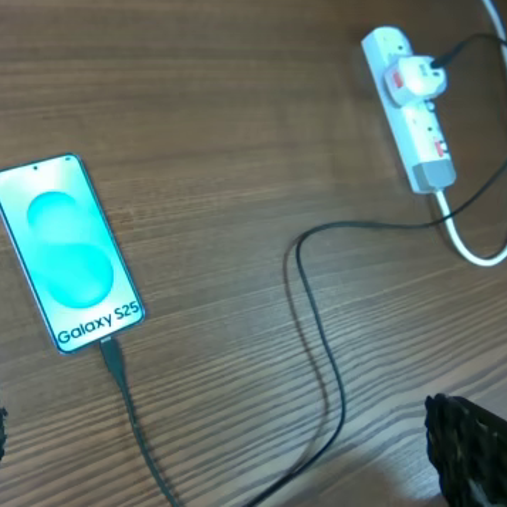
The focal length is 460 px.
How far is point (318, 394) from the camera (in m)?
0.419
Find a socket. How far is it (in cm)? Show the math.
Location: (412, 117)
Endpoints: (386, 117), (429, 101)
Size in the image = √((429 - 386)² + (117 - 101)²) = 46 px
Real size ≈ 5.6 cm
Distance = focal length · real size / size in the image = 460 · 5.6 / 46 = 56.0 cm
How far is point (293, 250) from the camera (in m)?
0.445
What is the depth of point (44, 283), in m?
0.336
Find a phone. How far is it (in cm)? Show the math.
Location: (71, 259)
Endpoints: (30, 163), (103, 336)
Size in the image = √((103 - 30)² + (336 - 163)²) = 188 px
Real size ≈ 14.3 cm
Distance = focal length · real size / size in the image = 460 · 14.3 / 188 = 35.0 cm
